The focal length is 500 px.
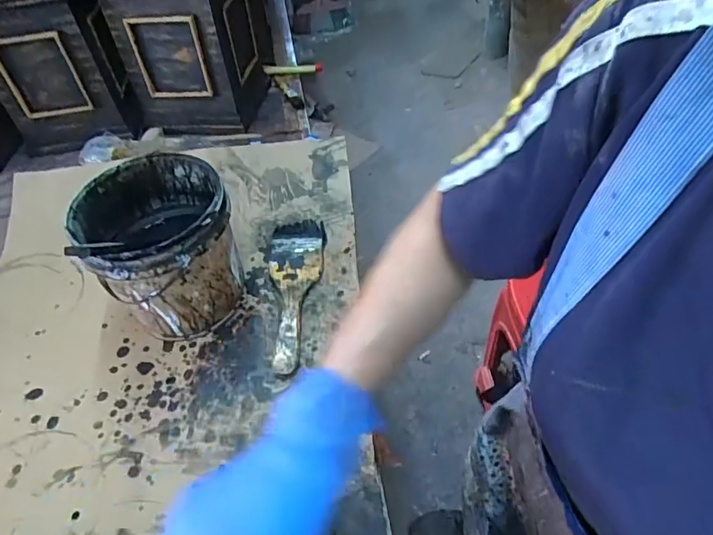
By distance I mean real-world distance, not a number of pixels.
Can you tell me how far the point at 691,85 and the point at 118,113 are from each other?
3.206ft

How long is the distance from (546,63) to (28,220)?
0.815 meters

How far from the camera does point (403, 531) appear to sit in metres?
1.138

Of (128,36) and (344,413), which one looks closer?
(344,413)

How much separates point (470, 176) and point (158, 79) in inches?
31.26

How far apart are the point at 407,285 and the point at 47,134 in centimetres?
90.8

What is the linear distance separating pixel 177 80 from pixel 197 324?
0.500 metres

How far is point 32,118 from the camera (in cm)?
91.3

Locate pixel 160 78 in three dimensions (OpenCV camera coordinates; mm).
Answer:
(-354, -340, 901)

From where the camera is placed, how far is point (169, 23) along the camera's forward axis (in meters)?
0.831

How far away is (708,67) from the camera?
0.556 ft

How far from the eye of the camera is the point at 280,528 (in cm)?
24.1

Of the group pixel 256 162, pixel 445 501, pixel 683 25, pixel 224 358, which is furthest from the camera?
pixel 445 501

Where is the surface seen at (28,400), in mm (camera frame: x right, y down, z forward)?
(-396, 160, 600)

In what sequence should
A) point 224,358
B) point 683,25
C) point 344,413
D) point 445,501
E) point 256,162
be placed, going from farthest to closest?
point 445,501, point 256,162, point 224,358, point 344,413, point 683,25

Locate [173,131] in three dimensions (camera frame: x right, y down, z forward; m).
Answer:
(-0.357, -0.265, 0.973)

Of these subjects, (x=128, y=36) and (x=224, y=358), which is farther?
(x=128, y=36)

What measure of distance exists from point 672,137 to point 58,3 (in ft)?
3.013

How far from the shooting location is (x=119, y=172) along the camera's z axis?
2.047 ft

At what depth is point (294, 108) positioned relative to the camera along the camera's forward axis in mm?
1016

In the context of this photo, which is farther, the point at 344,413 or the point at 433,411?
the point at 433,411

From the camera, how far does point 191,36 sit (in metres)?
0.846

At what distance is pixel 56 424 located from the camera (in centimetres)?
57.7
